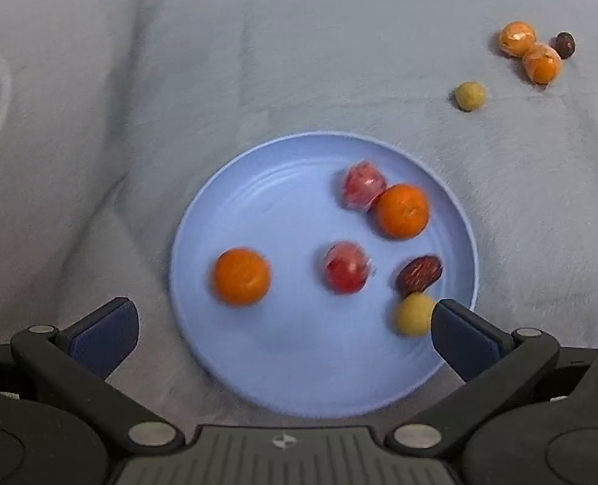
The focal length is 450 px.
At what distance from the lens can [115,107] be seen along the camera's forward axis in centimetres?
30.8

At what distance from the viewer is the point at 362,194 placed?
304 millimetres

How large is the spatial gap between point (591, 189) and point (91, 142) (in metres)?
0.382

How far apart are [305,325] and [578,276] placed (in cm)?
20.3

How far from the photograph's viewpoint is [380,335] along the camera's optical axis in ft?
0.925

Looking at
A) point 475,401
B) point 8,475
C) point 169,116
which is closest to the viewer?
point 8,475

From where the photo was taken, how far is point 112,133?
0.305m

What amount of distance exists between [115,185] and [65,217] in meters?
0.083

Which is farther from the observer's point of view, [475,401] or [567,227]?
[567,227]

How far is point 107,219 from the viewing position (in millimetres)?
304

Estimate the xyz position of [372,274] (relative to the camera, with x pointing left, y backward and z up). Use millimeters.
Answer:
(-49, -298, -22)

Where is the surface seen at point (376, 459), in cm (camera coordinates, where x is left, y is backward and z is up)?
(-1.1, -5.9, -3.1)

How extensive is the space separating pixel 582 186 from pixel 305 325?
25.0cm

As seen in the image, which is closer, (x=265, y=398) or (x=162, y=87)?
(x=265, y=398)

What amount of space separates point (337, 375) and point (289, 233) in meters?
0.103

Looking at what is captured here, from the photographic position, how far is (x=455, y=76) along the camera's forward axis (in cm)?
37.6

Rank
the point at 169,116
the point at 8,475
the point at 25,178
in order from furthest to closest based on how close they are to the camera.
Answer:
1. the point at 169,116
2. the point at 25,178
3. the point at 8,475

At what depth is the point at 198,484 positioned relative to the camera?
0.173ft

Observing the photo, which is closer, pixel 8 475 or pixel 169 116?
pixel 8 475

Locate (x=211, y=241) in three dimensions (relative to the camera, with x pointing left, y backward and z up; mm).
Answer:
(60, -305, 0)

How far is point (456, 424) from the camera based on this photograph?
6.6 centimetres

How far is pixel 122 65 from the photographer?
31.2cm

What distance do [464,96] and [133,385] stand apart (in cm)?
33.3
